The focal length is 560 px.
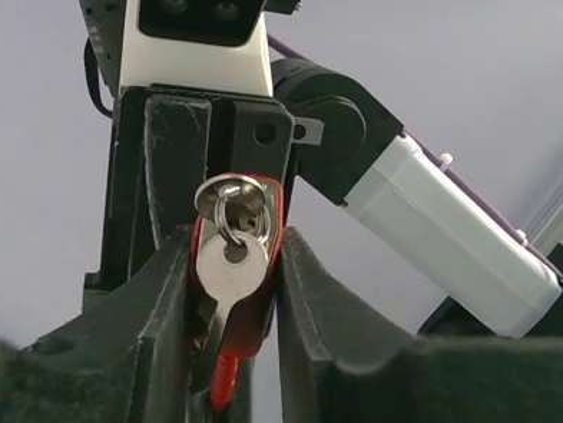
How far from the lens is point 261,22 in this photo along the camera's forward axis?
20.5cm

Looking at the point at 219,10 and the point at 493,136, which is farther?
the point at 493,136

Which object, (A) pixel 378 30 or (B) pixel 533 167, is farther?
(B) pixel 533 167

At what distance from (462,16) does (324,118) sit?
0.463m

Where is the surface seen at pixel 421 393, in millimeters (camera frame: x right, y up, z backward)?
(9, -11, -36)

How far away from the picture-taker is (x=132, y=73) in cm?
20.3

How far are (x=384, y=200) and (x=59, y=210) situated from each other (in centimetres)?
46.1

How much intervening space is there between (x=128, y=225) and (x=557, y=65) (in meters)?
0.652

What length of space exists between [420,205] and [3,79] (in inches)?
19.62

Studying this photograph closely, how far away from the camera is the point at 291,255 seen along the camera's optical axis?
4.69 inches

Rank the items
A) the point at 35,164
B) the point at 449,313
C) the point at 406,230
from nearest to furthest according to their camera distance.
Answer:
the point at 406,230, the point at 449,313, the point at 35,164

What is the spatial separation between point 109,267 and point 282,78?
0.136 metres

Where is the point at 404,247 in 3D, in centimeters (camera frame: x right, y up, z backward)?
(7.4, -2.1, -34.4)

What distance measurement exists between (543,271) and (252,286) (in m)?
0.314

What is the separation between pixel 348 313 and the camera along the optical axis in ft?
0.297

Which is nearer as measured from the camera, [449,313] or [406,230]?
[406,230]

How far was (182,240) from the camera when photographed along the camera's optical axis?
5.11 inches

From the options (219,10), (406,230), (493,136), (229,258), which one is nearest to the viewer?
(229,258)

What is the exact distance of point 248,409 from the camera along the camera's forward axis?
0.167 m

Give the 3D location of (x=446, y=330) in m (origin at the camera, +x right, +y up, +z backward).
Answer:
(0.123, -0.089, -0.434)

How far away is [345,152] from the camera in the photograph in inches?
11.19

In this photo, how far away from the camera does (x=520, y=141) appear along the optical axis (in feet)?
2.330

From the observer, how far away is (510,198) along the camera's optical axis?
73.1 centimetres
